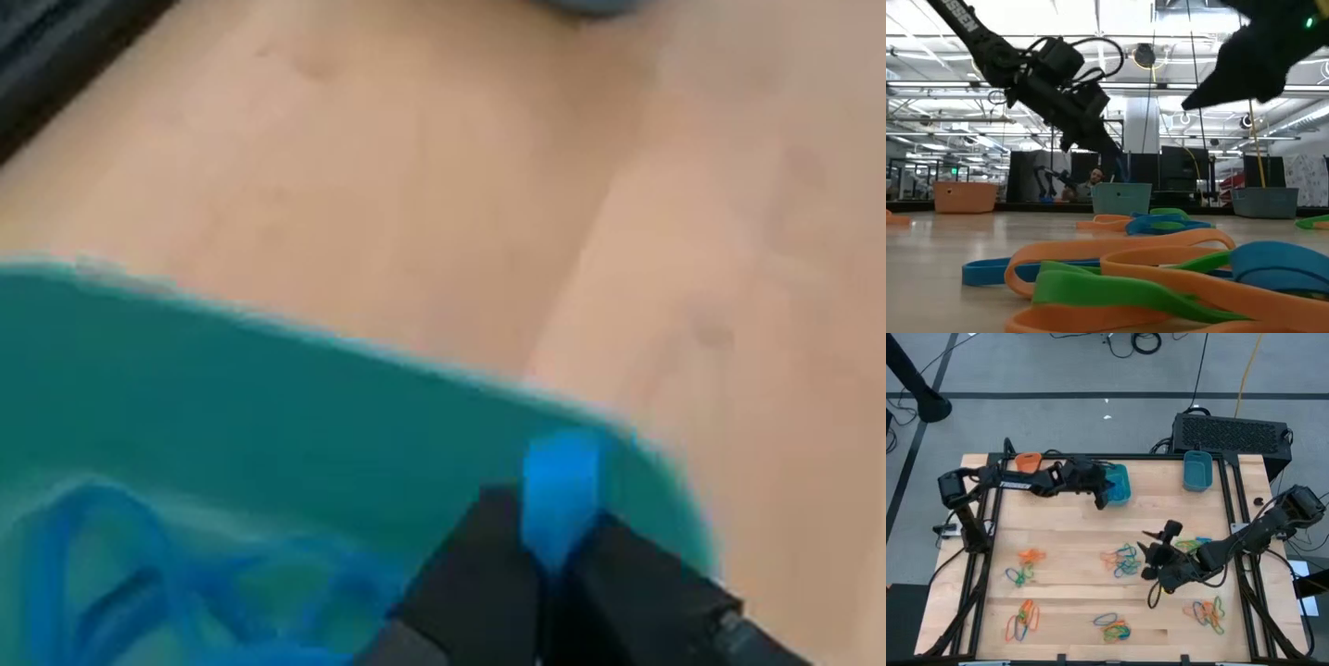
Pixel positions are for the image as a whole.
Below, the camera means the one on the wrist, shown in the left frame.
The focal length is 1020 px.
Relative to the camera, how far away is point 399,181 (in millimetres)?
305

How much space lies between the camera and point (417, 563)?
0.220m

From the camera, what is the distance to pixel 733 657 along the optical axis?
0.068 m

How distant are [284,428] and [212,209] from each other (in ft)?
0.344

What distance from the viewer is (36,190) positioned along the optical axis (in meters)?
0.284

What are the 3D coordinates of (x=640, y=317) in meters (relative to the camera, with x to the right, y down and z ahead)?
(0.055, -0.004, 0.283)

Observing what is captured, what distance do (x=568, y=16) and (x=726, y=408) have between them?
16.9 centimetres

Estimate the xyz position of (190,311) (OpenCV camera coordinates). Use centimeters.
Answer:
(-4.7, -0.4, 19.0)

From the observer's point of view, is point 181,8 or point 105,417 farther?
point 181,8

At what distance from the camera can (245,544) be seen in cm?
22.1

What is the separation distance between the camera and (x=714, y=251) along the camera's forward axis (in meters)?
0.303

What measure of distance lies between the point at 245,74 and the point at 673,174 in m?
0.139

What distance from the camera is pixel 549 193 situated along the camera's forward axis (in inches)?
12.18

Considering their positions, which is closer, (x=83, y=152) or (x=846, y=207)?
(x=83, y=152)

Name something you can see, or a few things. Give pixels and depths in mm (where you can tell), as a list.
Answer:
- teal basket (24,472): 218 mm
- blue rubber band (562,486)

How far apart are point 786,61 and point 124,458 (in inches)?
10.72

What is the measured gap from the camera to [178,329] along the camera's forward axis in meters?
0.194
